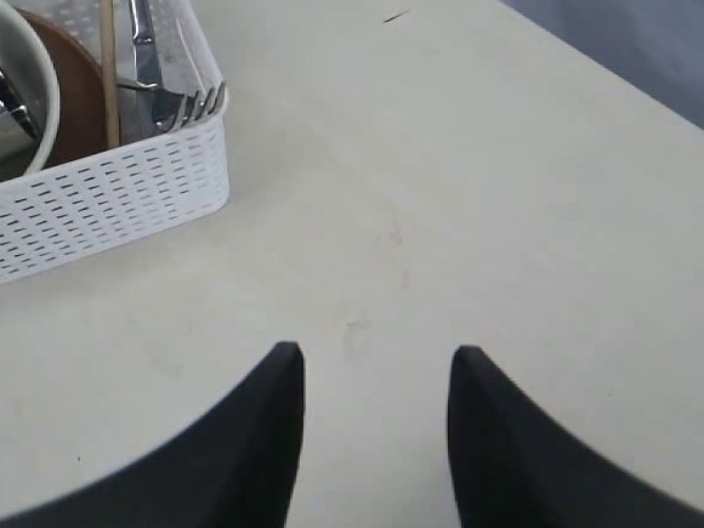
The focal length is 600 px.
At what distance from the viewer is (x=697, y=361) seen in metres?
0.34

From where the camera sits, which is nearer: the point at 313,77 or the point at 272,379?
the point at 272,379

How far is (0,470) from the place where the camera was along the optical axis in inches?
11.75

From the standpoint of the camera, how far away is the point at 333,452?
308 millimetres

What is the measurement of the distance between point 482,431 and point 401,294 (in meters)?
0.25

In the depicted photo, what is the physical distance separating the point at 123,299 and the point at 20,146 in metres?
0.10

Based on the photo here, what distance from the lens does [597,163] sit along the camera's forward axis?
387 mm

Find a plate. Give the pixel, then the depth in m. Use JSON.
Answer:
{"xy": [77, 98], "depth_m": 0.341}

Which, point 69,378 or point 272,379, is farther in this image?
point 69,378

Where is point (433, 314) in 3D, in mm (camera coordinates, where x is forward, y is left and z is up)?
(340, -47, -29)

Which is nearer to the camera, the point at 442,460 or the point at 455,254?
the point at 442,460

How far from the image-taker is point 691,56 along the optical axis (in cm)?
60.3

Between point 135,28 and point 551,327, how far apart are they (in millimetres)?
289

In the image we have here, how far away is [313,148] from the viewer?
38.3cm

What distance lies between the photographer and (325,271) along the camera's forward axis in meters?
0.35

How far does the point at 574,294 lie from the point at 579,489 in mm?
298

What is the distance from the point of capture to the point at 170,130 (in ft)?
0.88

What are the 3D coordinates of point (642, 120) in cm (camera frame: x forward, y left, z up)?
(40.3, -19.8, 9.7)
